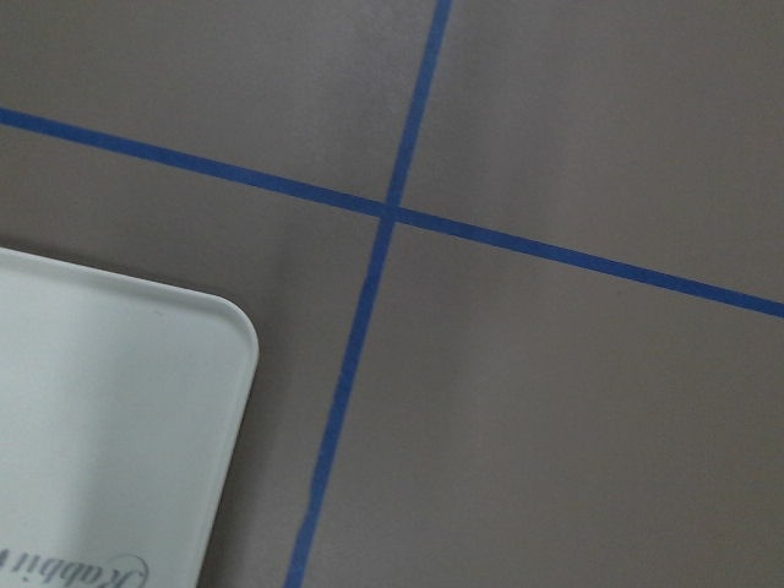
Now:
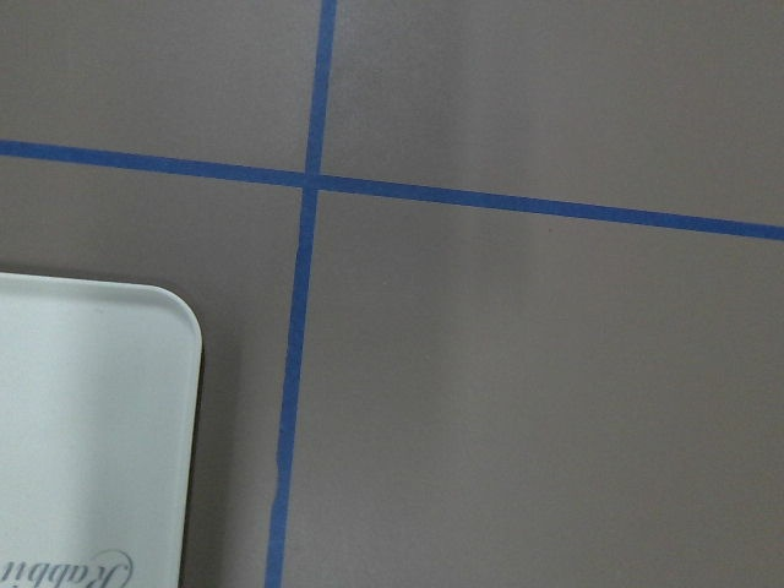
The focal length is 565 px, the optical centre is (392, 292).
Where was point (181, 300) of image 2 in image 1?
[244, 314]
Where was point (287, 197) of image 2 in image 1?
[363, 225]
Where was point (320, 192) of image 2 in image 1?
[396, 224]
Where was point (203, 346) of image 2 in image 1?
[259, 361]
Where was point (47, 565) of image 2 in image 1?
[61, 561]
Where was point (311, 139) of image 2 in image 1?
[396, 170]
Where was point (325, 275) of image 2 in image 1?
[388, 308]
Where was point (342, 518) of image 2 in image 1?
[366, 557]
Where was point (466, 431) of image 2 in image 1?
[503, 488]
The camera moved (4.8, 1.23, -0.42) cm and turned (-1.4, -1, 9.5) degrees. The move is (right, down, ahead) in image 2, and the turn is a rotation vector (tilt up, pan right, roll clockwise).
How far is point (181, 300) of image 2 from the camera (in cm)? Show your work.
Same point in image 1: (244, 314)
Lens distortion: small
Corrected for the turn = (244, 314) rotated by (1.4, 1, -9.5) degrees = (259, 323)
Parallax in x = 259 - 181 = 78 px
Pixels from centre = 259 - 392 = -133 px
Depth = (focal length * move right - pixels from centre * move ahead) / parallax = (565 * 4.8 - (-133) * (-0.42)) / 78 = (2712 - 55.86) / 78 = 2656.14 / 78 = 34.1 cm
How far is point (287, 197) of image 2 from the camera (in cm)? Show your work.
Same point in image 1: (363, 225)
Lens distortion: small
Corrected for the turn = (363, 225) rotated by (1.4, 1, -9.5) degrees = (361, 216)
Parallax in x = 361 - 287 = 74 px
Pixels from centre = 361 - 392 = -31 px
Depth = (focal length * move right - pixels from centre * move ahead) / parallax = (565 * 4.8 - (-31) * (-0.42)) / 74 = (2712 - 13.02) / 74 = 2698.98 / 74 = 36.5 cm
